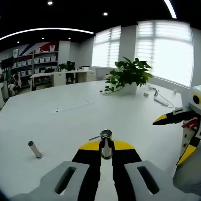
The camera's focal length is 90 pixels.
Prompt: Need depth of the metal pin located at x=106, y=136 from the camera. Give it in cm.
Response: Approx. 10.0 centimetres.

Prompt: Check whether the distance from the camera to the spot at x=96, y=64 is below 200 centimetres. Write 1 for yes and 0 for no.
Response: 0

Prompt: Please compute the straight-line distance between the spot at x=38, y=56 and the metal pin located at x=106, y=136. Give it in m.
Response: Approx. 5.326 metres.

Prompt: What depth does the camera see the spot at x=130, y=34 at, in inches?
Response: Approx. 84.8 inches.

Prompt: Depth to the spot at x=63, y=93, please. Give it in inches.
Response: Approx. 28.9 inches.

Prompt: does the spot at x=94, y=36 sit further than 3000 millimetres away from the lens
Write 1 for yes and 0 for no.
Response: 1

